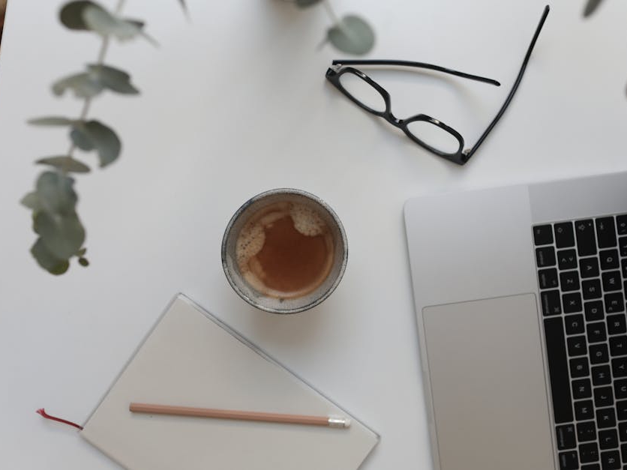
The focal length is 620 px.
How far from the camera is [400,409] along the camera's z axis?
31.0 inches

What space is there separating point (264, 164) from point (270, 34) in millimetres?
167

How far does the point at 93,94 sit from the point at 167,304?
1.34ft

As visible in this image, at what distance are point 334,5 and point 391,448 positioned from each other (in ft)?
1.87

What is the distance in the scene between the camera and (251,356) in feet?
2.56

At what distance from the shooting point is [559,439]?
0.77 m

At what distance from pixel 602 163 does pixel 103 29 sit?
2.08ft

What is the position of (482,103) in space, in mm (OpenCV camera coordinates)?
(217, -169, 788)

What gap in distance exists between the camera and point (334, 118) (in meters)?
0.79

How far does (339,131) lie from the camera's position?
79 centimetres

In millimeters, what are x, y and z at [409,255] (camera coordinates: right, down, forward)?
(121, 26, 771)

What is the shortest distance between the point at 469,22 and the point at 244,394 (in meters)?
0.55

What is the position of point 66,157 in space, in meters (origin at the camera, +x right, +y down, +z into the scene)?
(-0.19, -0.06, 0.49)

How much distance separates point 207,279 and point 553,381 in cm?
45

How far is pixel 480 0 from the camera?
78cm

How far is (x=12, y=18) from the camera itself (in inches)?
30.9

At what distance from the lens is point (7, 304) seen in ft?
2.63

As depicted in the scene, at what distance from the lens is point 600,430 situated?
30.2 inches
